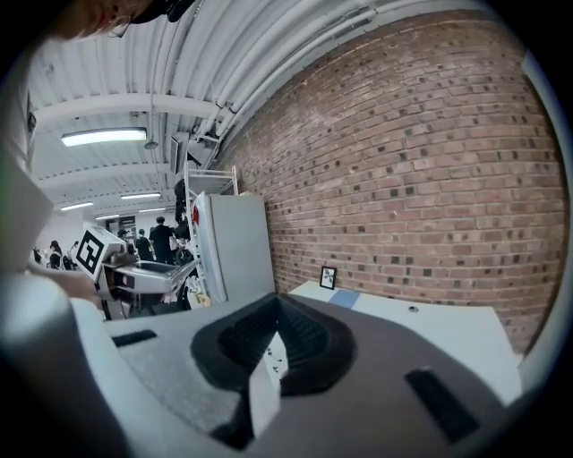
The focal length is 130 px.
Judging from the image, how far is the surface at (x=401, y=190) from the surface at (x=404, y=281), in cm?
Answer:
approx 47.4 centimeters
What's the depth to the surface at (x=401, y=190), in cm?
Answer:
Around 52.6 centimeters.
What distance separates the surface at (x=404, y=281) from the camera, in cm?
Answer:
The depth is 54.9 centimeters.
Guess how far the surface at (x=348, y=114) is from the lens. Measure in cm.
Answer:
The camera is 62.3 centimeters from the surface at (x=348, y=114).
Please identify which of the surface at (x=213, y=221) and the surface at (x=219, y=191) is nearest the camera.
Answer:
The closer one is the surface at (x=213, y=221).
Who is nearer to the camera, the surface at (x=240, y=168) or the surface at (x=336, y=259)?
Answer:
It's the surface at (x=336, y=259).
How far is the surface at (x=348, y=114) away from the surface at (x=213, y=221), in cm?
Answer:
Approximately 111.6 centimeters.
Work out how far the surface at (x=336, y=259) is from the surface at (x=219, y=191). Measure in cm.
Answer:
About 192.0 centimeters.
